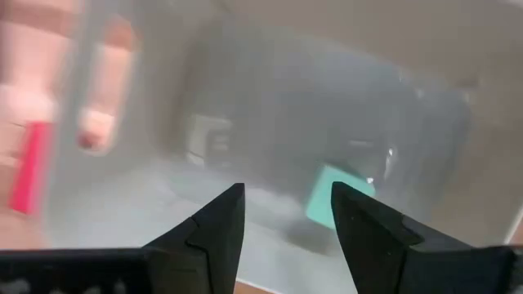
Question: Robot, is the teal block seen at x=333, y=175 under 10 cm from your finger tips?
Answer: yes

